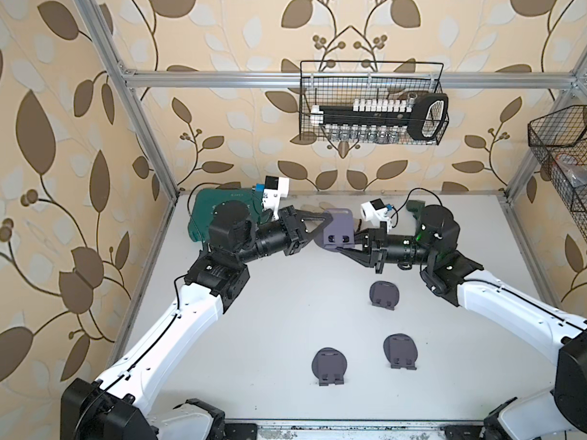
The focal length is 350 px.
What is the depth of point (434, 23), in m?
0.84
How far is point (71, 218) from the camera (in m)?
0.78
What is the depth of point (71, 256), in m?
0.78
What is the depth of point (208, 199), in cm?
115.7
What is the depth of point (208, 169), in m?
1.19
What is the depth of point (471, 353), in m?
0.84
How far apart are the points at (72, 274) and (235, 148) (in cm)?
56.4
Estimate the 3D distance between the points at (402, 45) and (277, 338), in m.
1.01
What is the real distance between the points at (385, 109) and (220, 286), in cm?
56.1
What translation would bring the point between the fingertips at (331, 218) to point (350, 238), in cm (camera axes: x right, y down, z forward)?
3.7, 3.9, -0.3
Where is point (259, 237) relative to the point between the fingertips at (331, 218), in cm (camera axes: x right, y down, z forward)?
-12.5, 3.5, -6.8
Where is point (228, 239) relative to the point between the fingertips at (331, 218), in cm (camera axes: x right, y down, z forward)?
-16.1, 3.5, -14.2
